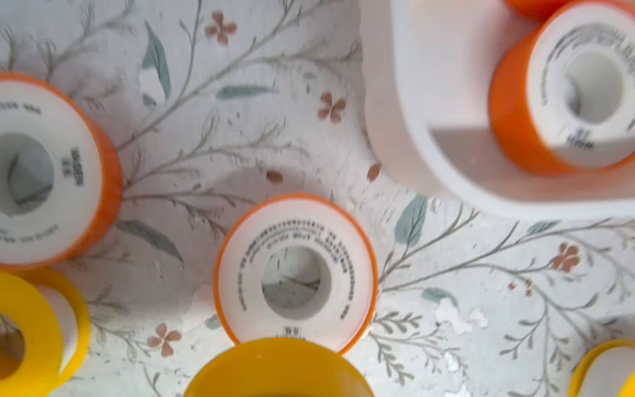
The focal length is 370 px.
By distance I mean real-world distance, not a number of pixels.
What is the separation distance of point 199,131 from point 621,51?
0.633ft

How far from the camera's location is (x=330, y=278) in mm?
157

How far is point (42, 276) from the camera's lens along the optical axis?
5.94 inches

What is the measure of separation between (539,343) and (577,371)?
0.028 meters

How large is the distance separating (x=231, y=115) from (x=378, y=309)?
4.43 inches

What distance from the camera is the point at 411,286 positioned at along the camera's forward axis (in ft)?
0.604

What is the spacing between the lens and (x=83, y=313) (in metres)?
0.155

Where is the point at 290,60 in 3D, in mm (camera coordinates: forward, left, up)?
(182, 14, 59)

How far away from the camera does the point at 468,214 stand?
0.629 ft

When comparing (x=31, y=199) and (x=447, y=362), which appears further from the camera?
(x=447, y=362)

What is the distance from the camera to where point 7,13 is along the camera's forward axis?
0.527 feet

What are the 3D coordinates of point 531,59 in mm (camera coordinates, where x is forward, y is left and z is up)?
(175, -92, 54)

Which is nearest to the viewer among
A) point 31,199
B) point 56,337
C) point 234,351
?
point 234,351

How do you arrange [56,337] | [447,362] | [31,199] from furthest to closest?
[447,362]
[31,199]
[56,337]

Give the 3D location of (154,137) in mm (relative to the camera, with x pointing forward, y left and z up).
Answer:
(168, 75, 25)

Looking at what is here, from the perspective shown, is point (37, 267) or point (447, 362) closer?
point (37, 267)

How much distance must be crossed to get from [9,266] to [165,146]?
77 mm

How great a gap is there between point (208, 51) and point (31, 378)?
0.493 feet

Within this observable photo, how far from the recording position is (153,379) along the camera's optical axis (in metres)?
0.159

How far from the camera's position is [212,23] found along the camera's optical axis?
0.176 m

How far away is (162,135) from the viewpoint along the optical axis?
0.169 meters

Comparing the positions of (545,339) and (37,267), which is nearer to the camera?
(37,267)
